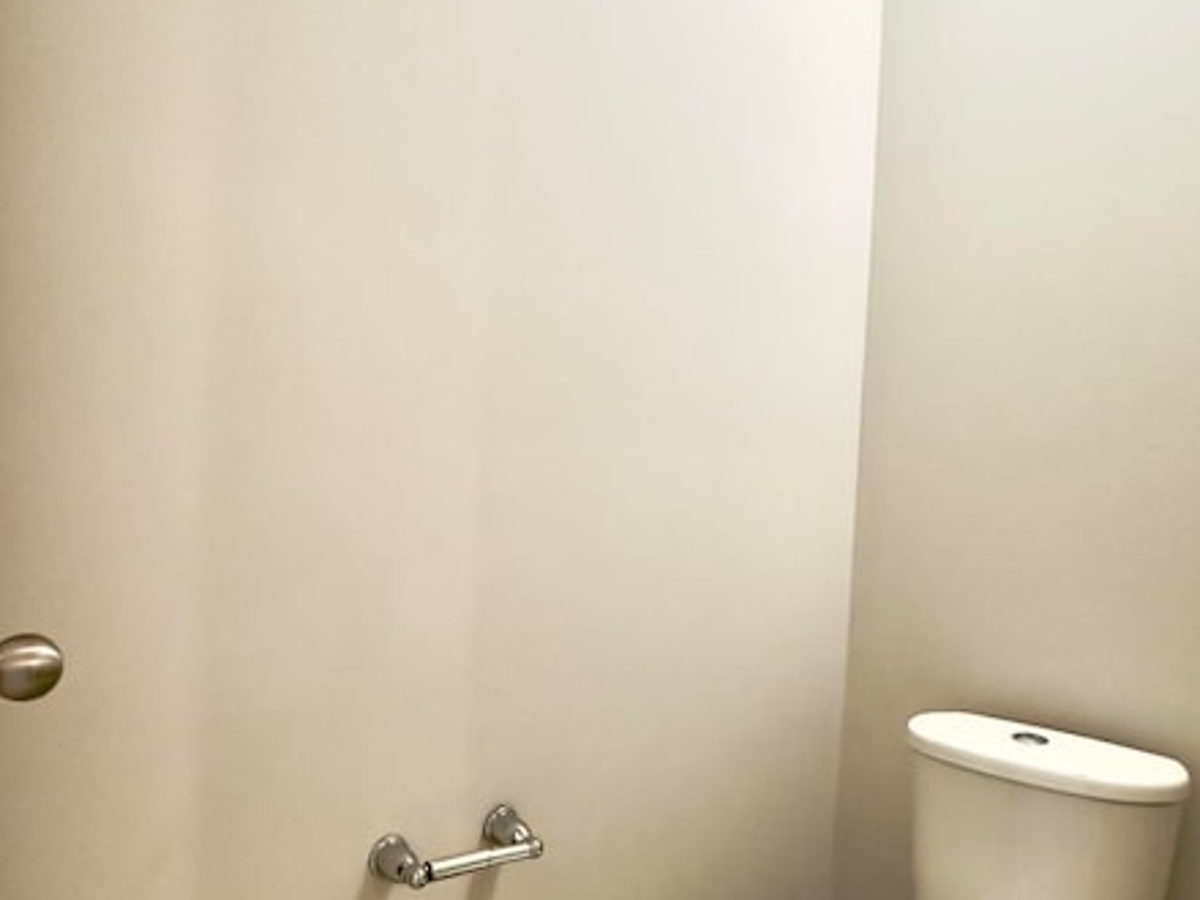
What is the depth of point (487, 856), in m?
1.050
